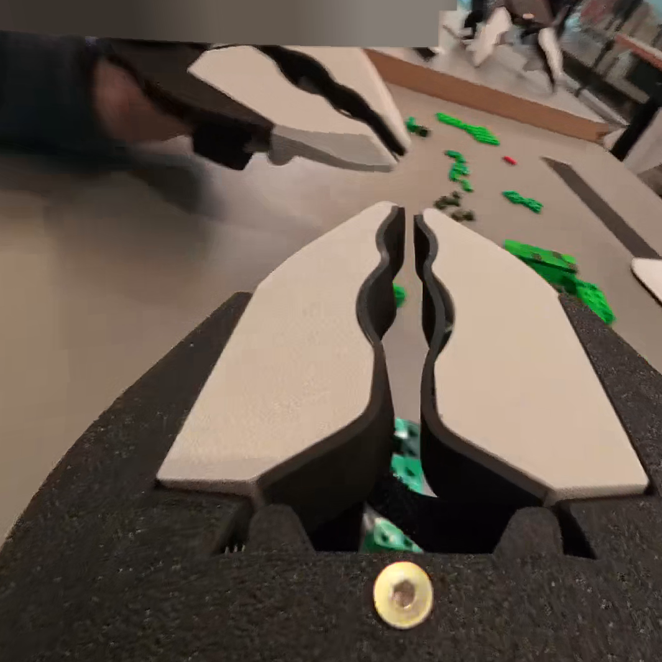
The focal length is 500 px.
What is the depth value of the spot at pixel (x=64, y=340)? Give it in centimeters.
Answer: 20.5 cm, roughly.
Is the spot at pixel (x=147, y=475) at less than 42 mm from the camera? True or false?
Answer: False.
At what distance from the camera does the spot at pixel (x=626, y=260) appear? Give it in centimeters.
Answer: 40.8 cm, roughly.
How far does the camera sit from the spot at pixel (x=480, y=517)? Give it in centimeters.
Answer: 7.5 cm or so.
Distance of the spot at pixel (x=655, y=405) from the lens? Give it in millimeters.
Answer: Its depth is about 70 mm.
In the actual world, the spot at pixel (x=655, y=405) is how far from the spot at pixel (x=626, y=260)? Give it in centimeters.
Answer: approx 40.9 cm
